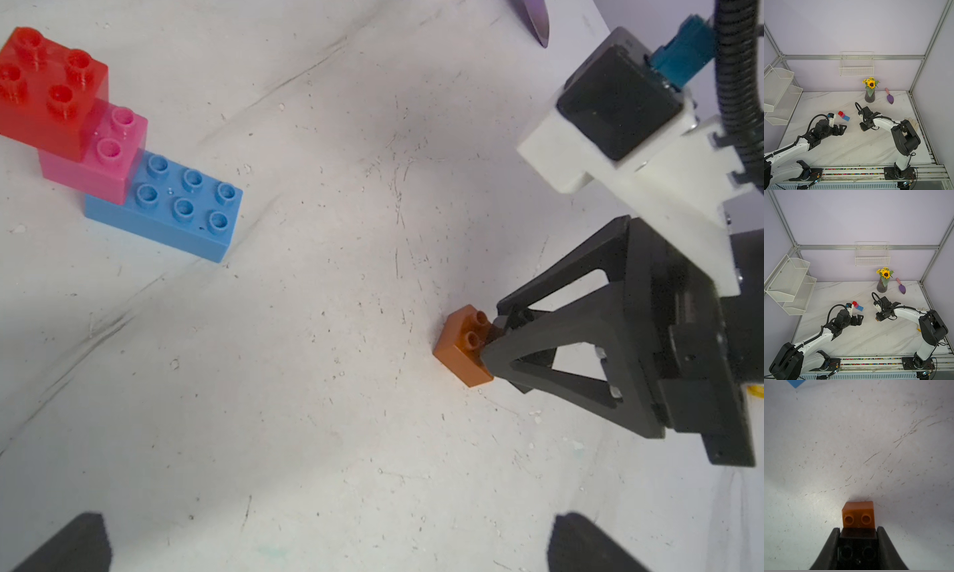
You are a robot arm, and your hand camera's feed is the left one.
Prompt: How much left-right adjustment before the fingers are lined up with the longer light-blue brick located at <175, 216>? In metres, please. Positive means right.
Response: -0.071

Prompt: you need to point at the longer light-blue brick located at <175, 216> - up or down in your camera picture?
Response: up

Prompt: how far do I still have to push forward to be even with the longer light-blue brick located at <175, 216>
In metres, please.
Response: 0.130

